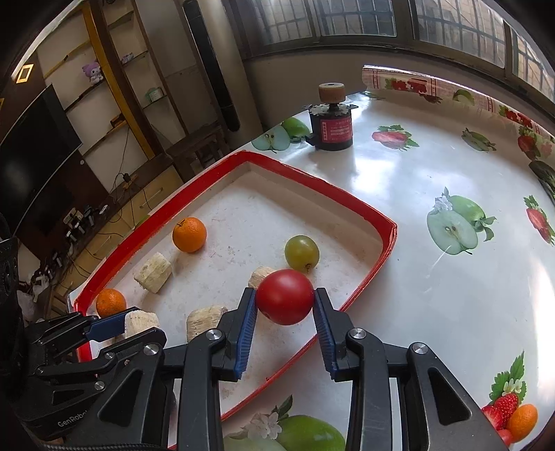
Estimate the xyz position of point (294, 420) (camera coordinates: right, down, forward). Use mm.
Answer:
(8, 118, 101)

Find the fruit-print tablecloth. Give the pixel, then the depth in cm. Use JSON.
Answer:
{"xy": [450, 243], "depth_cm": 15.1}

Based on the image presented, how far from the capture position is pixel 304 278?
0.378 feet

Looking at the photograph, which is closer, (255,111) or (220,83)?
(220,83)

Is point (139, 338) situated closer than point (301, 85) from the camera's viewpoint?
Yes

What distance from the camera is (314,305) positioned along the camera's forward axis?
0.370 feet

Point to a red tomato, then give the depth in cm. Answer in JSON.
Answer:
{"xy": [284, 297], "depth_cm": 10.6}

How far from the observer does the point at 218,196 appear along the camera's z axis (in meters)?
0.248

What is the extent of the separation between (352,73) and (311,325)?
4.857 ft

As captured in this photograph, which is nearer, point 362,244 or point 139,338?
point 139,338

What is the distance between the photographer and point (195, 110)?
153.7 cm

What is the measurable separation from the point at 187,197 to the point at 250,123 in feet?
5.892

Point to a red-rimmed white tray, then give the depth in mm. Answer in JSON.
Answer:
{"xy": [350, 205], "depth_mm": 171}

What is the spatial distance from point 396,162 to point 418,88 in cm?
23.2

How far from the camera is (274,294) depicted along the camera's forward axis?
0.107 meters

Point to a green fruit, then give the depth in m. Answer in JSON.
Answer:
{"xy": [301, 252], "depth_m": 0.152}

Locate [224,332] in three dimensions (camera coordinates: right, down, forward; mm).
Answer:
(-24, 39, 81)

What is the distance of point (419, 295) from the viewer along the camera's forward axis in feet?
0.441

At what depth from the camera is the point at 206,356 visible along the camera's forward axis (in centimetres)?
6.5

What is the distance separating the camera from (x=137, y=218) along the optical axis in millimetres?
1381

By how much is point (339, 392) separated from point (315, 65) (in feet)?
5.504
